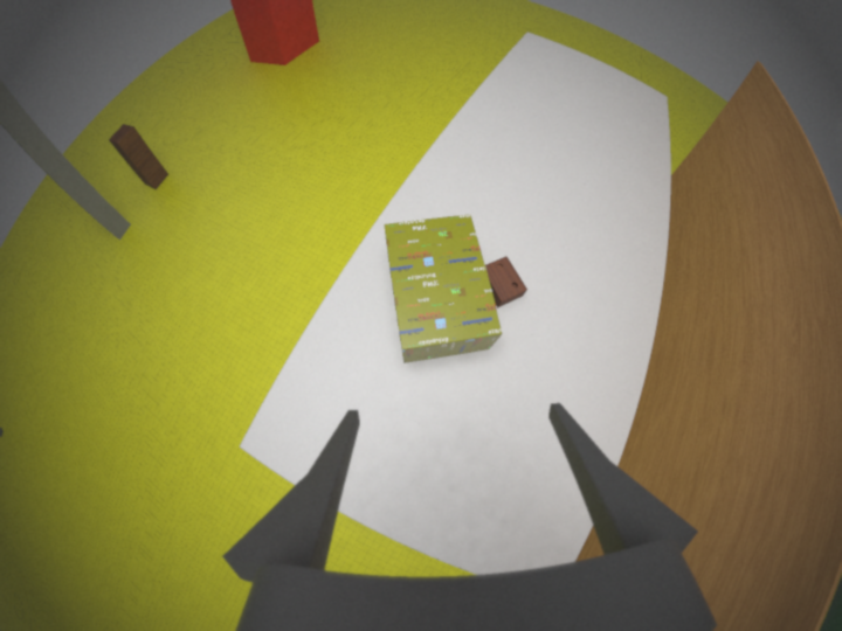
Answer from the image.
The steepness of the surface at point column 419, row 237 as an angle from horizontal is 0 degrees.
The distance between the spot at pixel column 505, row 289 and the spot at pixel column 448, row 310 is 0.125 meters.
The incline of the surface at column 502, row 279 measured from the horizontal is 0 degrees.
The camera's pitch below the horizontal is 70 degrees.
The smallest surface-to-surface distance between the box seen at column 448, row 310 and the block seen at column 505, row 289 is 0.010 meters.
